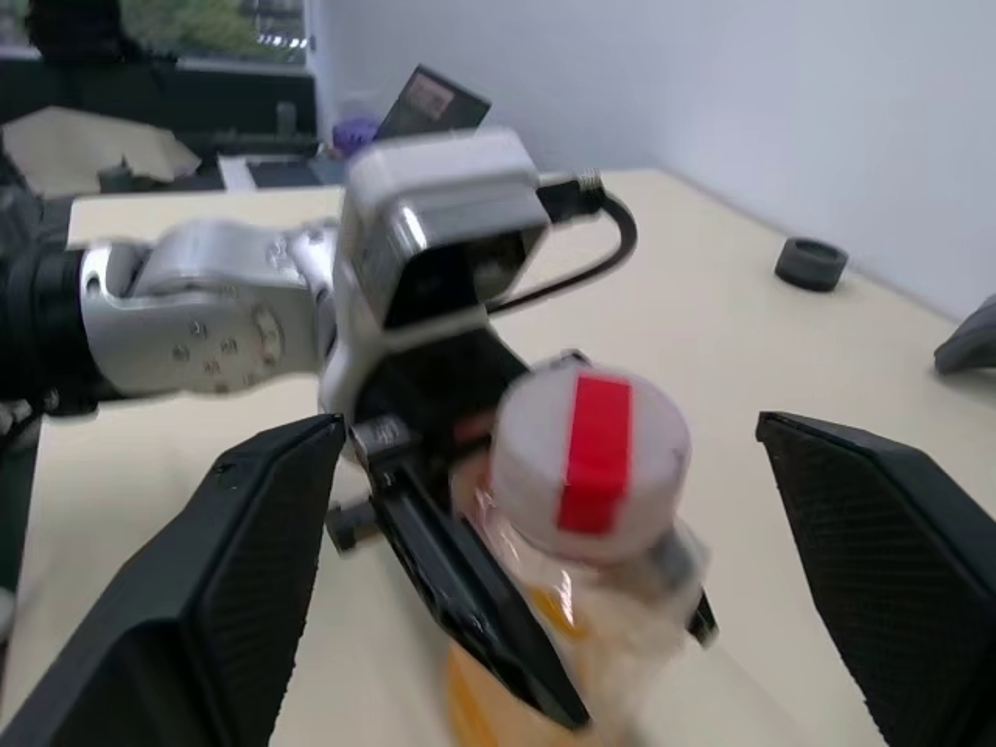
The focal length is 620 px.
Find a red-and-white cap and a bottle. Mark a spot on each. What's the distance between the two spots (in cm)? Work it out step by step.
Red-and-white cap: pixel (593, 444), depth ~ 11.9 cm
Bottle: pixel (576, 489), depth ~ 11.3 cm
Offset in the image plane ~ 0.9 cm
Depth offset = 11.9 - 11.3 = 0.6 cm
Straight-line distance = sqrt(offset in the image plane**2 + depth offset**2) = sqrt(0.9**2 + 0.6**2) = 1.1 cm
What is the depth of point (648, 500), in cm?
11.6
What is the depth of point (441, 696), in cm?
24.4
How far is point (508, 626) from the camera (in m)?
0.126
